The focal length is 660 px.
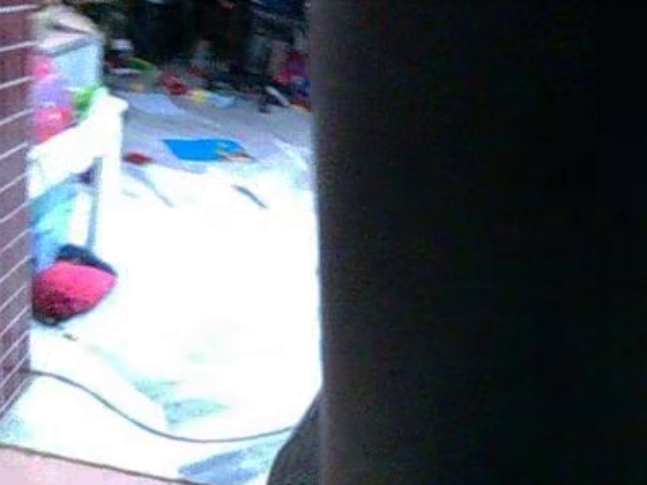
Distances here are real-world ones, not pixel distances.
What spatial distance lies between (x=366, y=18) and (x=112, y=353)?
1385 mm

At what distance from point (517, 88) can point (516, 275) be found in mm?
17

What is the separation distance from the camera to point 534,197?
0.061 meters

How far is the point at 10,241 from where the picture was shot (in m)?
1.040

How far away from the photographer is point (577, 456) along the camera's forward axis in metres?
0.063

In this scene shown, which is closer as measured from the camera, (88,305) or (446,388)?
(446,388)

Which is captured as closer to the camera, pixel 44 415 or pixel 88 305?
pixel 44 415

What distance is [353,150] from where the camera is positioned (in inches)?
2.62

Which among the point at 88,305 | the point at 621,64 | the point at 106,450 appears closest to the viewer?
the point at 621,64

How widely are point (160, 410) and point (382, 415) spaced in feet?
4.085

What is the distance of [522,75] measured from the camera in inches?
2.35

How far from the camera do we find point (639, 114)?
58mm

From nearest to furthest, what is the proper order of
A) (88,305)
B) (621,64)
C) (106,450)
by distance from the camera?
(621,64), (106,450), (88,305)

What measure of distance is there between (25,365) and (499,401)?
1.266 metres

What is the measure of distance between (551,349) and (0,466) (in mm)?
1175

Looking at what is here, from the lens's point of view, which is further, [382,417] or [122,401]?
[122,401]

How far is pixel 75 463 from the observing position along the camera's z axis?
3.598 ft

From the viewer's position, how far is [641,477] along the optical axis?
62mm

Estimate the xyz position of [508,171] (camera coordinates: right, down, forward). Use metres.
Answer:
(0.017, -0.007, 0.061)

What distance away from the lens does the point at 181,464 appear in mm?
1134

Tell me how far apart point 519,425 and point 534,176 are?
25mm

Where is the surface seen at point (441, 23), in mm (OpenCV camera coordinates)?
(11, -20, 61)

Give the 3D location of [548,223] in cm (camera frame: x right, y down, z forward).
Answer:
(2.1, -0.2, 6.1)
